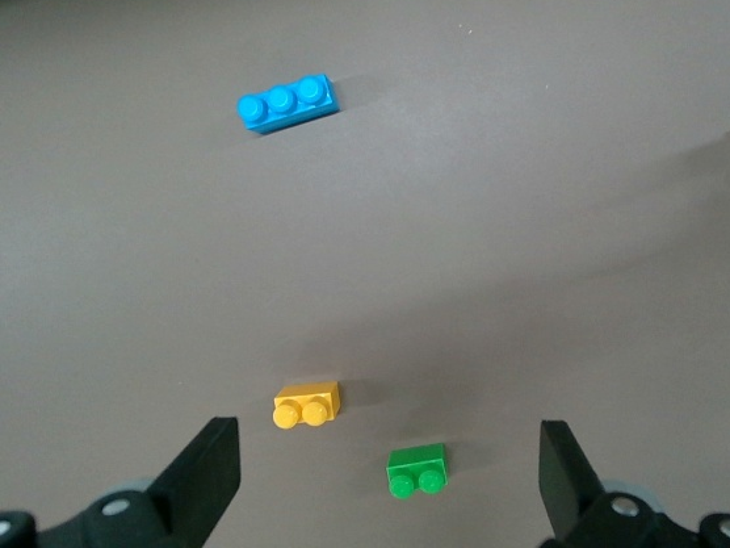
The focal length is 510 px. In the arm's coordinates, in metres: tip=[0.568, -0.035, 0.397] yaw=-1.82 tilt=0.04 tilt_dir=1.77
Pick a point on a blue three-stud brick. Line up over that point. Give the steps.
Blue three-stud brick: at (305, 100)
Going straight down, the gripper lands at: (429, 255)
Gap right in the picture ≈ -0.123 m
Gap up in the picture ≈ 0.167 m
Picture right, in the arm's axes = (cos(yaw), sin(yaw)) = (cos(-1.82), sin(-1.82)) = (-0.247, -0.969)
Picture up, in the arm's axes = (-sin(yaw), cos(yaw)) = (0.969, -0.247)
Move = gap right · picture right + gap up · picture up = -0.123 · (-0.247, -0.969) + 0.167 · (0.969, -0.247) = (0.192, 0.078) m
Target = tip + move = (0.568, -0.035) + (0.192, 0.078) = (0.760, 0.043) m
Distance to move = √(0.192² + 0.078²) = 0.207 m
Already lined up (within 0.02 m)? 0.207 ≥ 0.02, so no
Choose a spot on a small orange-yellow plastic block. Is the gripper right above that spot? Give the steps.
Small orange-yellow plastic block: at (313, 404)
Going straight down, the gripper lands at: (429, 255)
Gap right in the picture ≈ -0.124 m
Gap up in the picture ≈ -0.146 m
Picture right, in the arm's axes = (cos(yaw), sin(yaw)) = (cos(-1.82), sin(-1.82)) = (-0.247, -0.969)
Picture up, in the arm's axes = (-sin(yaw), cos(yaw)) = (0.969, -0.247)
Move = gap right · picture right + gap up · picture up = -0.124 · (-0.247, -0.969) + (-0.146) · (0.969, -0.247) = (-0.111, 0.156) m
Target = tip + move = (0.568, -0.035) + (-0.111, 0.156) = (0.457, 0.121) m
Distance to move = √((-0.111)² + 0.156²) = 0.191 m
Lined up (within 0.02 m)? 0.191 ≥ 0.02, so no
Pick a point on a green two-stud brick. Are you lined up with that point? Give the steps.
Green two-stud brick: at (415, 468)
Going straight down, the gripper lands at: (429, 255)
Gap right in the picture ≈ -0.019 m
Gap up in the picture ≈ -0.225 m
Picture right, in the arm's axes = (cos(yaw), sin(yaw)) = (cos(-1.82), sin(-1.82)) = (-0.247, -0.969)
Picture up, in the arm's axes = (-sin(yaw), cos(yaw)) = (0.969, -0.247)
Move = gap right · picture right + gap up · picture up = -0.019 · (-0.247, -0.969) + (-0.225) · (0.969, -0.247) = (-0.213, 0.074) m
Target = tip + move = (0.568, -0.035) + (-0.213, 0.074) = (0.355, 0.039) m
Distance to move = √((-0.213)² + 0.074²) = 0.225 m
Lined up (within 0.02 m)? 0.225 ≥ 0.02, so no
